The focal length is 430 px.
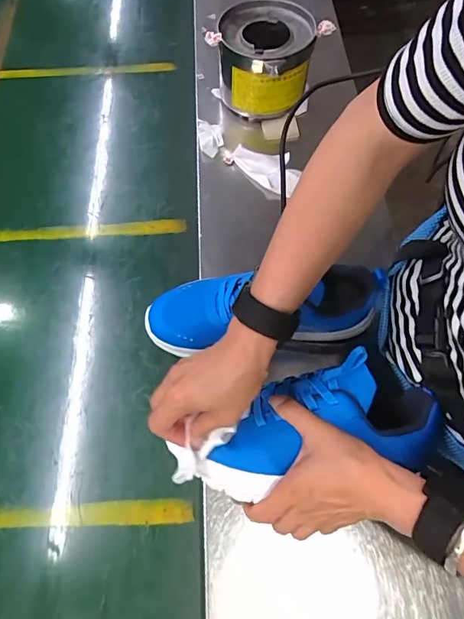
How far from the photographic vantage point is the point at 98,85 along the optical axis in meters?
0.720

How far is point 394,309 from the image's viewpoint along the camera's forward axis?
452 millimetres

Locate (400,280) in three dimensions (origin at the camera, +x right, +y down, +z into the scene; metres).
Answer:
(0.170, -0.031, 0.443)

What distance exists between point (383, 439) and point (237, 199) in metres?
0.374

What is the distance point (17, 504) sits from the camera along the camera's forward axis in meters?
0.479

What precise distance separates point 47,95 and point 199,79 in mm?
274

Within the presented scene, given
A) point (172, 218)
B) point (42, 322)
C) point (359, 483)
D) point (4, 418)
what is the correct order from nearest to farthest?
point (359, 483)
point (4, 418)
point (42, 322)
point (172, 218)

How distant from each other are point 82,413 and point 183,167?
0.380 metres

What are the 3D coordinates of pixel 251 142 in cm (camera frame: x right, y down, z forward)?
(3.0, -26.5, 65.7)

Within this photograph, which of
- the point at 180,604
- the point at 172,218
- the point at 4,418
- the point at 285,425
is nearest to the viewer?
the point at 285,425

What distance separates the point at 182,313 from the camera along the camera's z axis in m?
0.473

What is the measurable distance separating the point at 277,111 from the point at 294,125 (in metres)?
0.040

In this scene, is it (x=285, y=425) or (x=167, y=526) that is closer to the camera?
(x=285, y=425)

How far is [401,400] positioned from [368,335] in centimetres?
8.9

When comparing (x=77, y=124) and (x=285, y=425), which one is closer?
(x=285, y=425)

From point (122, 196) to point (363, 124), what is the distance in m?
0.417

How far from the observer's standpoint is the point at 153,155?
2.141ft

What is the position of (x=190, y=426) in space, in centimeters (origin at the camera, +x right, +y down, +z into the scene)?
(-3.8, 10.2, 39.6)

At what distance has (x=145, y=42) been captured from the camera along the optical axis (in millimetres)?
756

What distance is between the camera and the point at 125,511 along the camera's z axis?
19.01 inches

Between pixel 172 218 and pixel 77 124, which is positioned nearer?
pixel 172 218

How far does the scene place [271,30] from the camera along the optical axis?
59.4cm

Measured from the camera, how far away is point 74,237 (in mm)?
604
